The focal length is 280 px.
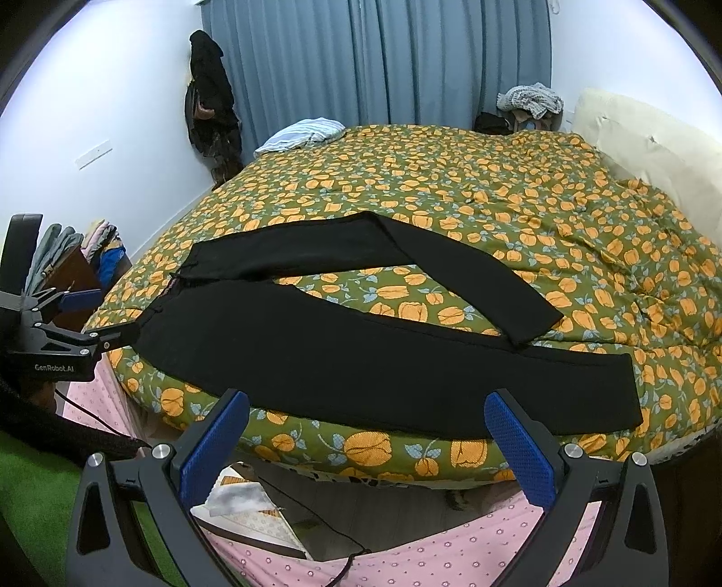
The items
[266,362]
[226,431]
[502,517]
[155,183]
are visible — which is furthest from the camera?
[155,183]

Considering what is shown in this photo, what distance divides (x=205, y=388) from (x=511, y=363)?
1.398 ft

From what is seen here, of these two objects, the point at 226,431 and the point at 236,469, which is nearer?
the point at 226,431

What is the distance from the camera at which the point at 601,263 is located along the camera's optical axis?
46.3 centimetres

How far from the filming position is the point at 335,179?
844 mm

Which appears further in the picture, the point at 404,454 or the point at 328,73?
the point at 328,73

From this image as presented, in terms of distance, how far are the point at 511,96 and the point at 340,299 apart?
85.08 inches

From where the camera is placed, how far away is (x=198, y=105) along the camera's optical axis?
1543mm

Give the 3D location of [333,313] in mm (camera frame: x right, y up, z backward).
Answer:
(-47, -5, -417)

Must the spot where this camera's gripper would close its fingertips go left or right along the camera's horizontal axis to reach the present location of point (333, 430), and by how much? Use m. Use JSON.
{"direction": "left", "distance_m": 0.037}

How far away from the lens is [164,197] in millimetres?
1807

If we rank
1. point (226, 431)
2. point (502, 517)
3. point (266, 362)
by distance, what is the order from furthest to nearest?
point (266, 362)
point (502, 517)
point (226, 431)

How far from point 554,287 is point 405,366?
0.332 meters

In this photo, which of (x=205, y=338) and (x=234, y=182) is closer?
(x=205, y=338)

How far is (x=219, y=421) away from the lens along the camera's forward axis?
0.087 meters

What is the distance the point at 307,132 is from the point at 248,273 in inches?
46.23

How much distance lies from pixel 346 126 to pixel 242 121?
1082 mm

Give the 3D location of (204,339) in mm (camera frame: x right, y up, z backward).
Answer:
(-258, -48, -392)

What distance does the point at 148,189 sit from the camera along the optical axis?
1605mm

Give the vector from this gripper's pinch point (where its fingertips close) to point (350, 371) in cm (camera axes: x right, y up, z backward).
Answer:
(-1.9, -4.1, -21.8)

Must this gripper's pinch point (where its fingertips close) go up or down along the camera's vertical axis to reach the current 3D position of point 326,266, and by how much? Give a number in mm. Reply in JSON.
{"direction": "up", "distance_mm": 117}

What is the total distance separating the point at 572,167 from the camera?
0.752m

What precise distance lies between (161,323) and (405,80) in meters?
2.394

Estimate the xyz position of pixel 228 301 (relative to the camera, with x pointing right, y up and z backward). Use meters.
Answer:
(-0.236, 0.015, -0.442)

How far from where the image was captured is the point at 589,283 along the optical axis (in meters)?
0.417

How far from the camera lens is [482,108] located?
1760mm

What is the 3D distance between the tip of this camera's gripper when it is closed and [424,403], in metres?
0.207
